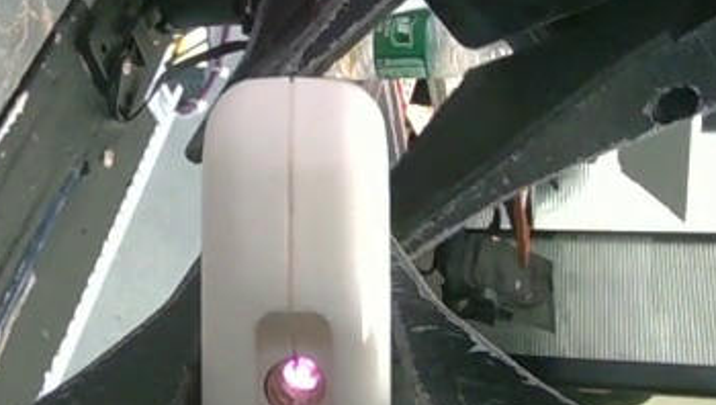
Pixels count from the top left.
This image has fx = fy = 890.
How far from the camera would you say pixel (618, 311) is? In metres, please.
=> 4.331 m
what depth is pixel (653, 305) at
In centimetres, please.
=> 431.5 cm
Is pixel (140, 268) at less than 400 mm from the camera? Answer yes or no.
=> no
